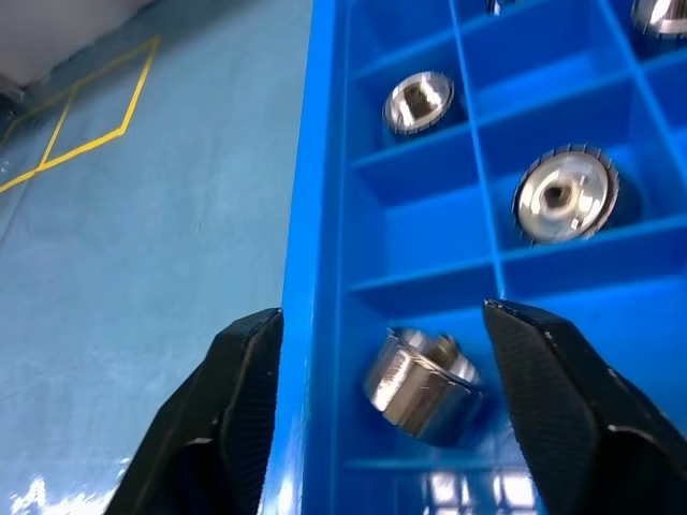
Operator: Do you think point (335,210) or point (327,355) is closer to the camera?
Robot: Point (327,355)
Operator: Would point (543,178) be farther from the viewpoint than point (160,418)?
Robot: Yes
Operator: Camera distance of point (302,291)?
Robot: Around 13.9 centimeters
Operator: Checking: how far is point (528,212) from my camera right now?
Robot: Around 14.7 centimeters
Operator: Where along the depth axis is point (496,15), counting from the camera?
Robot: Around 16.7 centimeters
